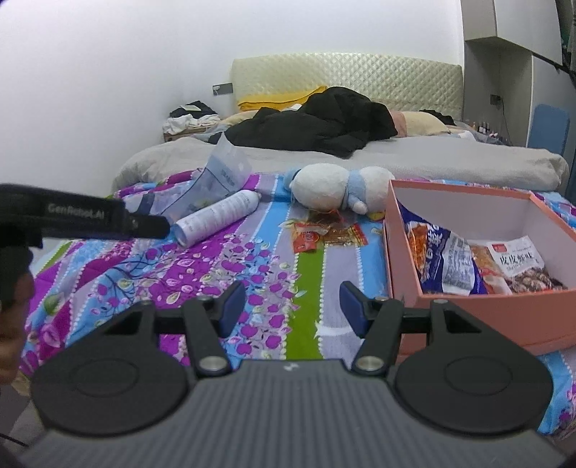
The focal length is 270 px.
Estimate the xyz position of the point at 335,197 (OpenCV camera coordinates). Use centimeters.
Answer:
(8.9, -5.3, 54.4)

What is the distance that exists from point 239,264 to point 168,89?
1.851 meters

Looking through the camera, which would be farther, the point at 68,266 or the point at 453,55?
the point at 453,55

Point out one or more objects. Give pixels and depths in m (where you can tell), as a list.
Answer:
- white spray can (216,218): 0.537 m
- pink box (486,310): 0.192 m
- clear plastic bag (218,180)

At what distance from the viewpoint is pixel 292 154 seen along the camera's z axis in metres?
0.833

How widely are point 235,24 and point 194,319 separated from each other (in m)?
2.305

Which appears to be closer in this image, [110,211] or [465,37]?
[110,211]

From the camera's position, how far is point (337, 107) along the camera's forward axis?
3.143ft

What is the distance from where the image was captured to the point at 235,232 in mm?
547

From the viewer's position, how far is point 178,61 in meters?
1.726

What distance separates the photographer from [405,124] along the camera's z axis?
114.6 centimetres

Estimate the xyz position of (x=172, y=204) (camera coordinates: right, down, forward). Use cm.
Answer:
(-24.3, -3.8, 50.5)

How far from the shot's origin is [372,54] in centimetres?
162.4

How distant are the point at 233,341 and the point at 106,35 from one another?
1.652 metres

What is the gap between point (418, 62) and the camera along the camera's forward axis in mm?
1577

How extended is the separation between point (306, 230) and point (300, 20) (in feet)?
6.217

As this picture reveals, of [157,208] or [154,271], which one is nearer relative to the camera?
[154,271]

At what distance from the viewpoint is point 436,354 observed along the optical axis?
0.054 metres
